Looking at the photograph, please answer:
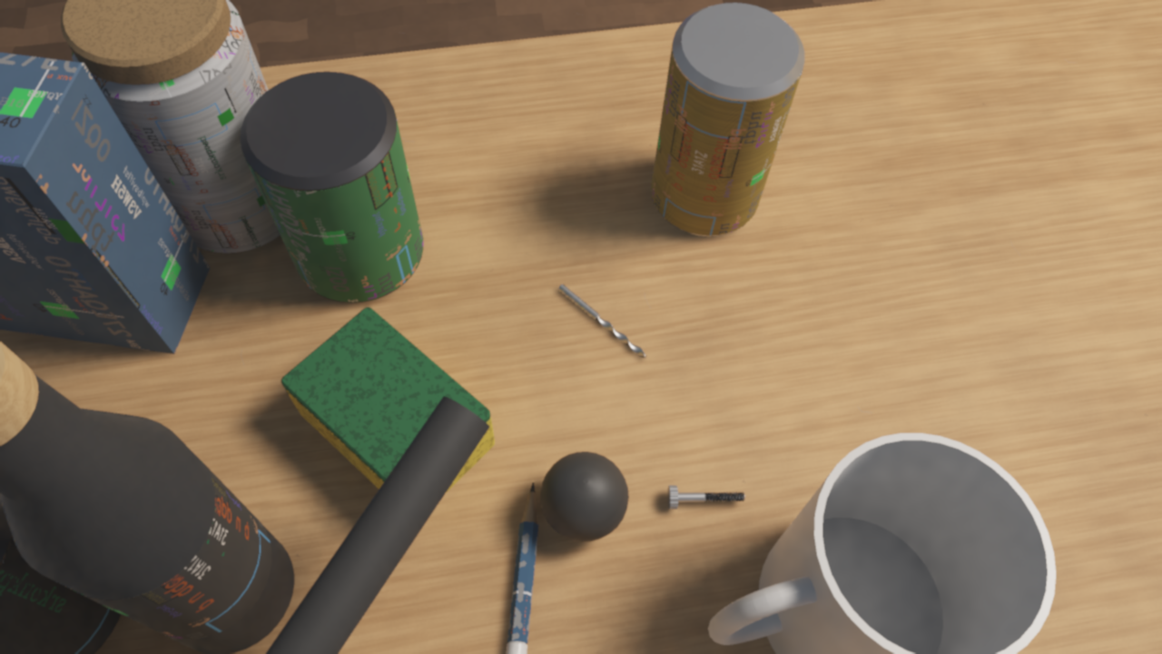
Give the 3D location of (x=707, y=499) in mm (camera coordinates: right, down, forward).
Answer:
(63, 86, 448)

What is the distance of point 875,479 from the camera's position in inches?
15.71

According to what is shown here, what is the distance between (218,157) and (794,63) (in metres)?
0.289

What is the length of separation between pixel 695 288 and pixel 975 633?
22.8 centimetres

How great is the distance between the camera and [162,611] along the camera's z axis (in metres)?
0.336

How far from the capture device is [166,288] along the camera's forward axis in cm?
46.9

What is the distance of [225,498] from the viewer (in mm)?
346

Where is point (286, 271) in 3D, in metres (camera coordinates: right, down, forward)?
(-0.169, -0.032, 0.516)

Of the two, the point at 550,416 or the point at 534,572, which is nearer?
the point at 534,572

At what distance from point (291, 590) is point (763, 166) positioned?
1.062 ft

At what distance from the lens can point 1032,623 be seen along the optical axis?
325 millimetres

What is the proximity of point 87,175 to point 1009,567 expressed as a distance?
16.60 inches

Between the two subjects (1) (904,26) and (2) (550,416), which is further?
(1) (904,26)

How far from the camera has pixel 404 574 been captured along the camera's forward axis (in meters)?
0.434

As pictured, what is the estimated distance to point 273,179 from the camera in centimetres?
41.4

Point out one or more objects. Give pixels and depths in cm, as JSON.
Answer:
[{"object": "jar", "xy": [182, 105], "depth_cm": 41.4}]

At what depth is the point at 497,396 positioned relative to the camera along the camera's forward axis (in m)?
0.481

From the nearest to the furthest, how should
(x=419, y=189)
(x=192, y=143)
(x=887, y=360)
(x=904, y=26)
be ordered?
(x=192, y=143)
(x=887, y=360)
(x=419, y=189)
(x=904, y=26)
